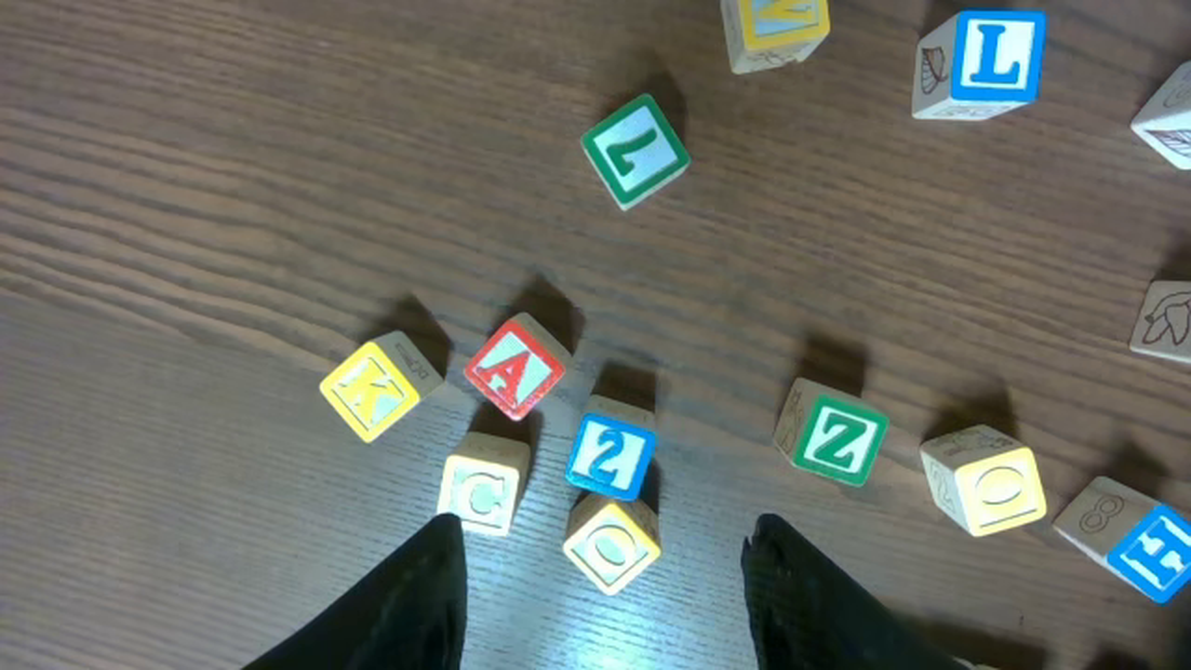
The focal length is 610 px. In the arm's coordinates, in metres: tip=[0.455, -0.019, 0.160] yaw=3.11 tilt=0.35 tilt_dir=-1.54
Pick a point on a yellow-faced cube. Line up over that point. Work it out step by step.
Yellow-faced cube: at (486, 468)
Going straight down, the gripper lands at: (605, 372)
Gap right in the image ≈ -0.046 m
Gap up in the image ≈ -0.033 m
Image right, in the arm's axes = (cos(yaw), sin(yaw)) = (cos(3.11), sin(3.11)) = (-1.000, 0.032)
Image up, in the arm's axes = (-sin(yaw), cos(yaw)) = (-0.032, -1.000)
Move = gap right · image right + gap up · image up = -0.046 · (-1.000, 0.032) + (-0.033) · (-0.032, -1.000) = (0.047, 0.032) m
New position = tip + move = (0.455, -0.019) + (0.047, 0.032) = (0.502, 0.013) m
Length of the move = √(0.047² + 0.032²) = 0.057 m
Already lined up (within 0.02 m)? 0.057 ≥ 0.02, so no
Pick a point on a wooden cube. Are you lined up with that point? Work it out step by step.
Wooden cube: at (386, 378)
Going straight down, the gripper lands at: (605, 372)
Gap right in the image ≈ -0.085 m
Gap up in the image ≈ 0.001 m
Image right, in the arm's axes = (cos(yaw), sin(yaw)) = (cos(3.11), sin(3.11)) = (-1.000, 0.032)
Image up, in the arm's axes = (-sin(yaw), cos(yaw)) = (-0.032, -1.000)
Move = gap right · image right + gap up · image up = -0.085 · (-1.000, 0.032) + 0.001 · (-0.032, -1.000) = (0.085, -0.004) m
New position = tip + move = (0.455, -0.019) + (0.085, -0.004) = (0.540, -0.023) m
Length of the move = √(0.085² + (-0.004)²) = 0.085 m
Lined up (within 0.02 m)? 0.085 ≥ 0.02, so no
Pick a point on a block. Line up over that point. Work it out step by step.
Block: at (977, 73)
Going straight down, the gripper lands at: (605, 372)
Gap right in the image ≈ 0.128 m
Gap up in the image ≈ 0.114 m
Image right, in the arm's axes = (cos(yaw), sin(yaw)) = (cos(3.11), sin(3.11)) = (-1.000, 0.032)
Image up, in the arm's axes = (-sin(yaw), cos(yaw)) = (-0.032, -1.000)
Move = gap right · image right + gap up · image up = 0.128 · (-1.000, 0.032) + 0.114 · (-0.032, -1.000) = (-0.132, -0.110) m
New position = tip + move = (0.455, -0.019) + (-0.132, -0.110) = (0.323, -0.129) m
Length of the move = √((-0.132)² + (-0.110)²) = 0.172 m
Already lined up (within 0.02 m)? 0.172 ≥ 0.02, so no
